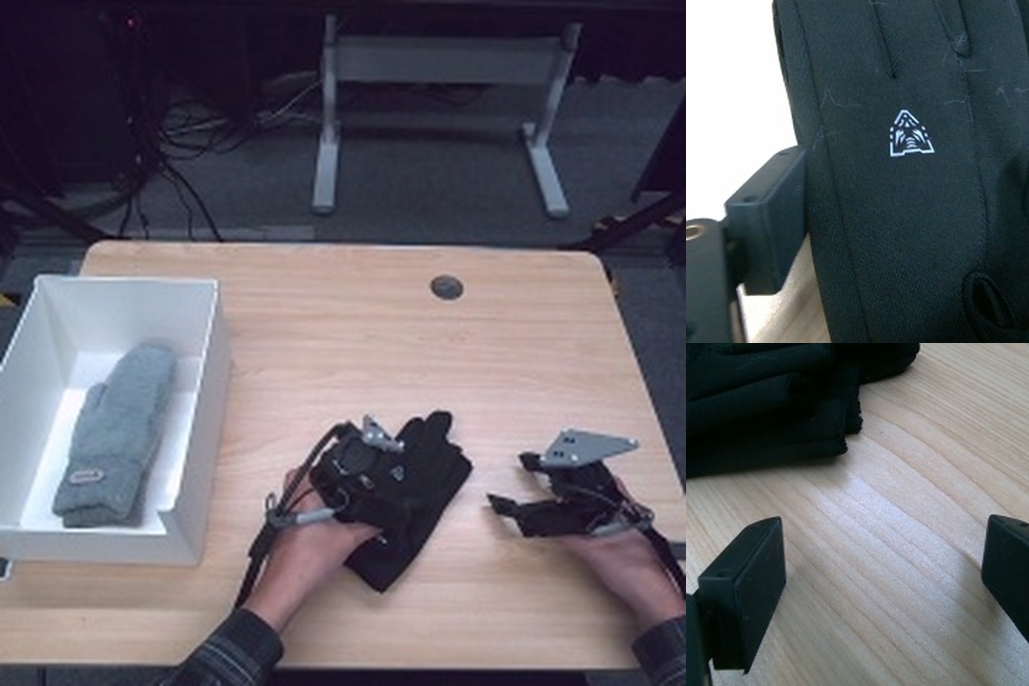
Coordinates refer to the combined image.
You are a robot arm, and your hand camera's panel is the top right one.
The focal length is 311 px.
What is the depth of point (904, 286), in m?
0.084
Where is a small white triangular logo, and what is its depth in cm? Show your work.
Location: (909, 132)
Edge pixels: (889, 133), (928, 133)
Span in the image = 928 - 889 = 39 px
Actual span ~ 1.2 cm
Depth = focal length * actual span / span in the image = 311 * 1.2 / 39 = 9.6 cm
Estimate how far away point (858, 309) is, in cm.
8.2
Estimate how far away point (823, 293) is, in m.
0.083
